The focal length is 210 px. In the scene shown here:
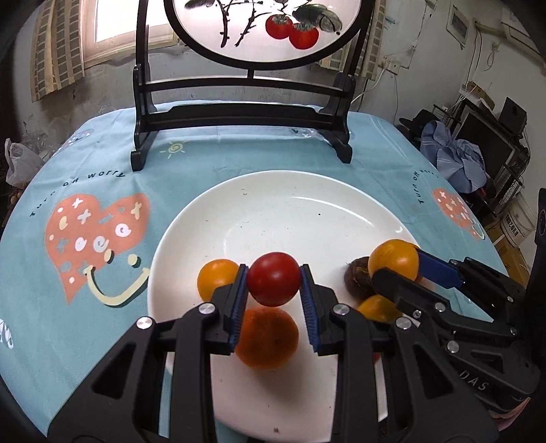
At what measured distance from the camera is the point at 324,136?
0.40 meters

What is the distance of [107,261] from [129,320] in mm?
65

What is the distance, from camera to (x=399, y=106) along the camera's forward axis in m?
0.97

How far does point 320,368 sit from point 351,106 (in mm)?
1087

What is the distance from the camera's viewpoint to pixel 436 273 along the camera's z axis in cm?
11.9

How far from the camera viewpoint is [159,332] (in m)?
0.07

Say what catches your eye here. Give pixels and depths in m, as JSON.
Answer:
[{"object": "yellow fruit", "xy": [214, 276], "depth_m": 0.135}, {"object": "dark wooden stand", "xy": [239, 113], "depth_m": 0.313}, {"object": "white plate", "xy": [273, 211], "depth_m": 0.225}, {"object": "brown fruit", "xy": [358, 277], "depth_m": 0.163}, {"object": "tablecloth", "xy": [95, 225], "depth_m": 0.170}, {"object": "red tomato", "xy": [273, 284], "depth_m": 0.102}]

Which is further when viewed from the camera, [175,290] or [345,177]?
[345,177]

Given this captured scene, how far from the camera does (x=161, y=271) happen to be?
13.7 centimetres

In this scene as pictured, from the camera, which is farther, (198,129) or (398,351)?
(198,129)

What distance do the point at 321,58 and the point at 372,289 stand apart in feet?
1.02

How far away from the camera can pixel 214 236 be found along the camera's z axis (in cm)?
18.9

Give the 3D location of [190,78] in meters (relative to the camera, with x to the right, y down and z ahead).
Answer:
(-0.122, -0.203, 0.243)

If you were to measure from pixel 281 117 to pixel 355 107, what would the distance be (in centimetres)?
82.6

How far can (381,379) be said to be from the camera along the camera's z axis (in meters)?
0.11

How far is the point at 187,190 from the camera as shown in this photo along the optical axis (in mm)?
230

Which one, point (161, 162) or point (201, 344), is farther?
point (161, 162)

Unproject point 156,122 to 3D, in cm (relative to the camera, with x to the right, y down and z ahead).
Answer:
(-18.7, -15.0, 27.4)
